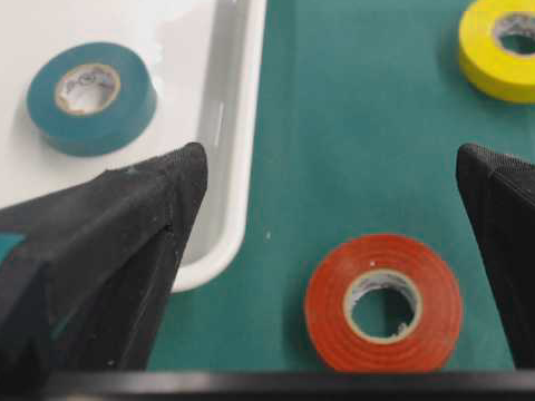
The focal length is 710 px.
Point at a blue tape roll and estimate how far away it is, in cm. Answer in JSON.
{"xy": [93, 96], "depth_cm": 43.0}
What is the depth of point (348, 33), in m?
0.454
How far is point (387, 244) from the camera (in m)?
0.353
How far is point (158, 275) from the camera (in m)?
0.137
